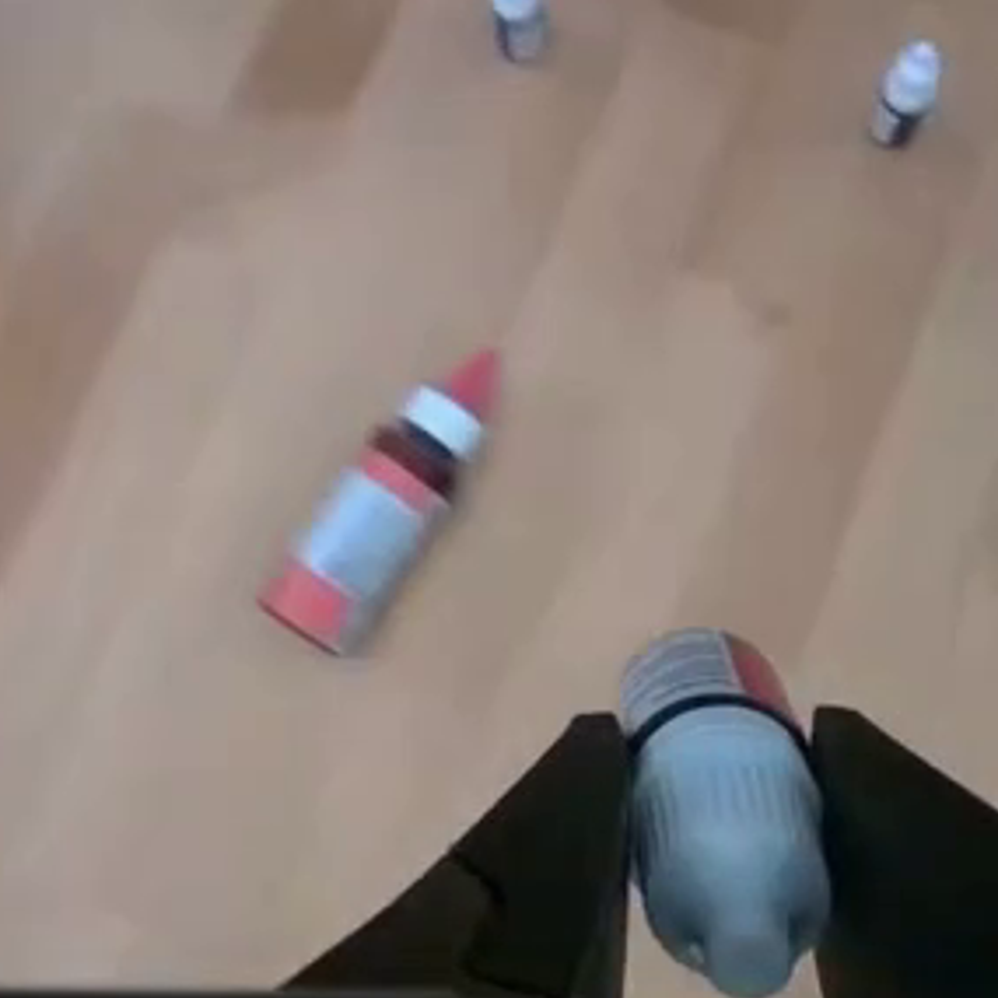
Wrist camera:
With the photo rotated by one half turn, is the small bottle seen at (390, 502) to the right or left of the white-capped bottle seen at (919, 68)? right
Were this image turned on its side clockwise, would the white-capped bottle seen at (919, 68) be shown above or below the small bottle seen at (390, 502)? below
